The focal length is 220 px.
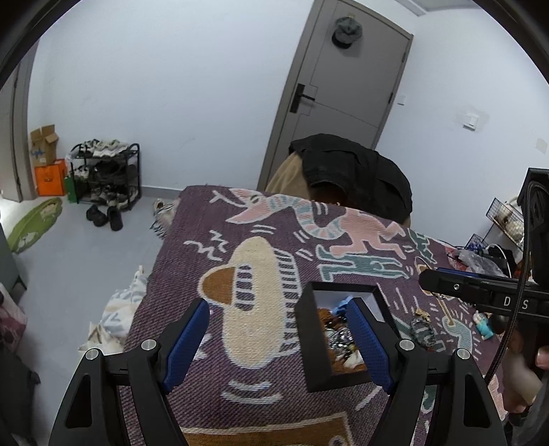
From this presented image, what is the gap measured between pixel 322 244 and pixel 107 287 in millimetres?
1161

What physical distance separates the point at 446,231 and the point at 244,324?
1.197 meters

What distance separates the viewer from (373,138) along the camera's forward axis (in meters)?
1.624

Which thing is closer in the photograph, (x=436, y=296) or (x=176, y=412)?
(x=176, y=412)

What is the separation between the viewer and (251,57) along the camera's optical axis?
3.914ft

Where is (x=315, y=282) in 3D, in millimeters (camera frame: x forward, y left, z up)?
(240, -47, -68)

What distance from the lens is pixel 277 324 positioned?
0.242 m

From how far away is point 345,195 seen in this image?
69.7cm

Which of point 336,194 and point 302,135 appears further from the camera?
point 302,135

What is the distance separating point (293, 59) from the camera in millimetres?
1221

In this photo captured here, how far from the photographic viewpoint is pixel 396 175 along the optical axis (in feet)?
2.279

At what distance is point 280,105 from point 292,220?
1.285 meters

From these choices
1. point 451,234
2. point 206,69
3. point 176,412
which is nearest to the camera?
point 176,412

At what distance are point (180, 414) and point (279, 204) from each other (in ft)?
1.336

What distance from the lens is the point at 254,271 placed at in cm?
30.6

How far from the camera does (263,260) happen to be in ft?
1.089

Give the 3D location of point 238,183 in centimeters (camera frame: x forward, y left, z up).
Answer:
(174.7, 29.3, 32.4)

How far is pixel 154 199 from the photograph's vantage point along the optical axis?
1.674 metres

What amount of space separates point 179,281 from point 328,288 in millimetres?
187

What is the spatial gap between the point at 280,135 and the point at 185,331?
5.372 ft

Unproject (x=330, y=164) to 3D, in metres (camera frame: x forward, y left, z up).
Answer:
(0.635, -0.169, 0.181)

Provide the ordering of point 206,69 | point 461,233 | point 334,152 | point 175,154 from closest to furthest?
point 334,152
point 461,233
point 206,69
point 175,154

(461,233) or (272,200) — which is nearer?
(272,200)
